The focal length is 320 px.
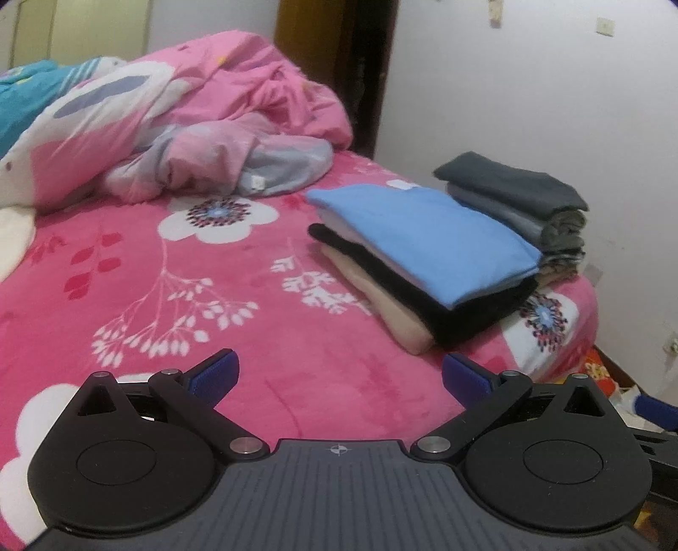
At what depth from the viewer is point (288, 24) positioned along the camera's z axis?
1787mm

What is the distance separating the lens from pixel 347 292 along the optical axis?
16.48 inches

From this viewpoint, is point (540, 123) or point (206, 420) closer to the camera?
point (206, 420)

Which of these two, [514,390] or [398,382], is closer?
[514,390]

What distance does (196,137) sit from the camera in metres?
0.540

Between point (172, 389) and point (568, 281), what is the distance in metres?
0.671

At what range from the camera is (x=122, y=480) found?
0.040 metres

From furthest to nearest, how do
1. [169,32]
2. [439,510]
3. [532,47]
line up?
[169,32]
[532,47]
[439,510]

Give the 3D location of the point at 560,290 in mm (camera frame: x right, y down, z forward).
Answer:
(413, 27, 492)

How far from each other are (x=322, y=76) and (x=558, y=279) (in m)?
2.577

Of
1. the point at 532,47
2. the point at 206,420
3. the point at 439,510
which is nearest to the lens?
the point at 439,510

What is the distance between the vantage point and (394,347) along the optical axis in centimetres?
34.1

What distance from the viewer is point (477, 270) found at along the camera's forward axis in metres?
0.323

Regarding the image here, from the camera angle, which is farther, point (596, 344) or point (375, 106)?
point (375, 106)

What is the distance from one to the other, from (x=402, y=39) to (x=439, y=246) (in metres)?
2.077

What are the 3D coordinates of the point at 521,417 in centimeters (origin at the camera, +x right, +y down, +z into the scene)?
(5.6, 4.4, 7.9)

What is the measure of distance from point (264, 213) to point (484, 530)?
0.623m

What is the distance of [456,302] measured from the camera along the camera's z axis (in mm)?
283

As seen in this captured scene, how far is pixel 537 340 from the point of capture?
0.391 m

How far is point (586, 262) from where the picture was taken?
3.434 feet

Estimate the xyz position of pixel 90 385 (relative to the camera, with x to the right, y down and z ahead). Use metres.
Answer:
(-0.077, 0.034, 0.071)

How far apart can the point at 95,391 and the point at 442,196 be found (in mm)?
539

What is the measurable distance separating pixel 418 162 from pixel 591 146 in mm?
1098
